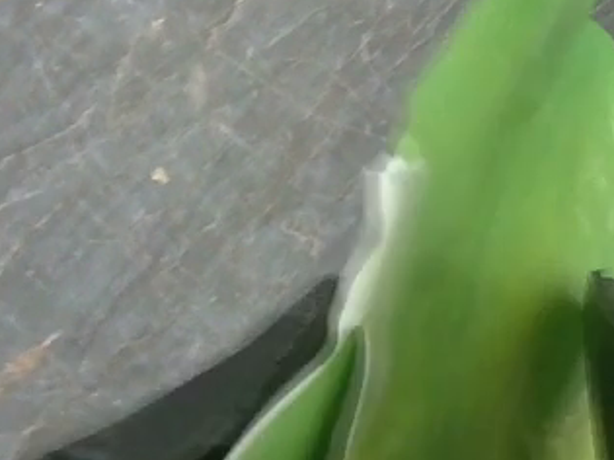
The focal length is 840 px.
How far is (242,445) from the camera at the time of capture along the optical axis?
94mm

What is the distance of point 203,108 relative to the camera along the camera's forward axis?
1.509 ft

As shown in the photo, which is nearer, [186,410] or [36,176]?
[186,410]

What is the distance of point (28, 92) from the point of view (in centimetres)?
49.7

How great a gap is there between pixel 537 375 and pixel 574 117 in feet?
0.152

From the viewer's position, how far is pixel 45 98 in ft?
1.615

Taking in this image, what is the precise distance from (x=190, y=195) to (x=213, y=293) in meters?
0.053

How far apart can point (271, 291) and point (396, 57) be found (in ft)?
0.439

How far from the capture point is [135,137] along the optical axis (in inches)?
18.49

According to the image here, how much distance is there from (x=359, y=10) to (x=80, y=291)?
203mm

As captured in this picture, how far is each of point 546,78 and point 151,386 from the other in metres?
0.336

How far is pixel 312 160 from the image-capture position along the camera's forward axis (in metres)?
0.434

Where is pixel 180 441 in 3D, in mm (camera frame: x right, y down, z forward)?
(-11, 20, 85)

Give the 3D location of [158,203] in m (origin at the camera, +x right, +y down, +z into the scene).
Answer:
(-0.073, -0.014, 0.457)

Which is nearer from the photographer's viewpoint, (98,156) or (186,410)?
(186,410)

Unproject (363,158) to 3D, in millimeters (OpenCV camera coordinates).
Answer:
(29, -36, 425)

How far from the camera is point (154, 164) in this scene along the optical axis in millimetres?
463

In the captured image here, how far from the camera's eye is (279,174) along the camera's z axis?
439mm

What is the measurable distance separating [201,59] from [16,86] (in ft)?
0.355

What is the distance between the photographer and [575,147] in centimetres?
14.6
